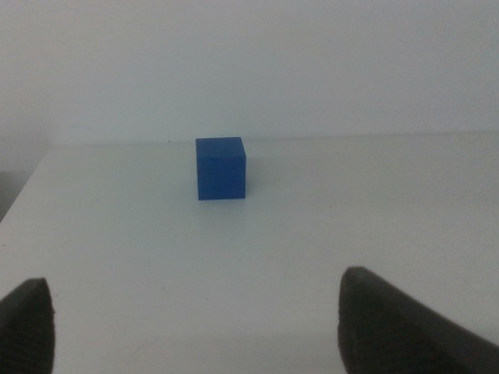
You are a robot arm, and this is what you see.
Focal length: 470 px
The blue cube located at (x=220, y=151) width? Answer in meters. 0.049 m
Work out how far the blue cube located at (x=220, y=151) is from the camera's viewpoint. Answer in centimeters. 49.4 cm
